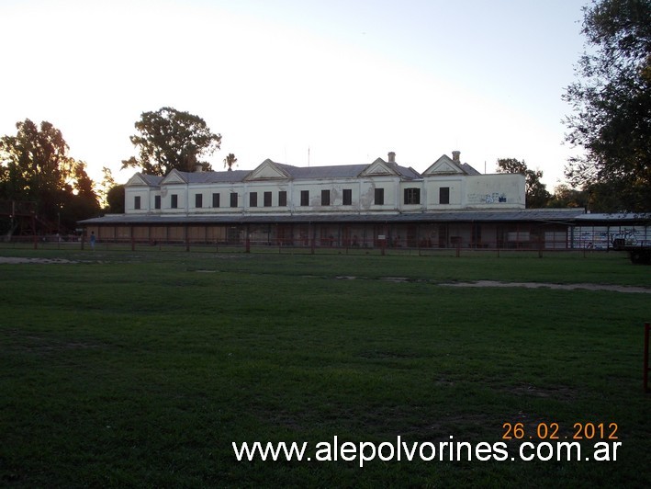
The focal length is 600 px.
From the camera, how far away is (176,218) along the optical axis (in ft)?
258

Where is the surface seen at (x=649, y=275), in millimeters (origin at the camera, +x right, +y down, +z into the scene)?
(14202, 1347, 26348)

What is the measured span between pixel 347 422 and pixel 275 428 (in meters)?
0.77

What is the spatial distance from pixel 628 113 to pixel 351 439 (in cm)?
685

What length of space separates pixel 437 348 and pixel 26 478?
6698mm

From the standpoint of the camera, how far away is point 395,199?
6918cm

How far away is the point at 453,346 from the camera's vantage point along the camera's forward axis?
10342 mm

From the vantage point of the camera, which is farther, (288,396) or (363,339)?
(363,339)

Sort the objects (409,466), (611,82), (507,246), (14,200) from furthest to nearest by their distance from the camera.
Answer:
1. (14,200)
2. (507,246)
3. (611,82)
4. (409,466)

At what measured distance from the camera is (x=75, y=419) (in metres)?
6.31

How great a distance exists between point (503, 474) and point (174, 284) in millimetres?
16752

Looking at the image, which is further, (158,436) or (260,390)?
(260,390)

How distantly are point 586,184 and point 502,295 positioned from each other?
721cm

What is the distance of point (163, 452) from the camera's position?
5.49m

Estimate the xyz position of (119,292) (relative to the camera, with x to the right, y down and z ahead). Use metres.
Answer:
(-6.03, 1.41, 17.65)

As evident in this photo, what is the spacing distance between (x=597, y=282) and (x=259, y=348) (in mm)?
17213

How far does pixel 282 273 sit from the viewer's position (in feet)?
87.9

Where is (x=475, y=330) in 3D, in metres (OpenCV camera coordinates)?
(2.99, 1.71, 12.01)

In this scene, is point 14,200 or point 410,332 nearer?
point 410,332

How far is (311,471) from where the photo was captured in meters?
5.20

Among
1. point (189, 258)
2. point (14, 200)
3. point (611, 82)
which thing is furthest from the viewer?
point (14, 200)

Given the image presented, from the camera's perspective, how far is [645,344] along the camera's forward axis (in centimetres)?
722

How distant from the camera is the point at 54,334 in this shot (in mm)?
10949
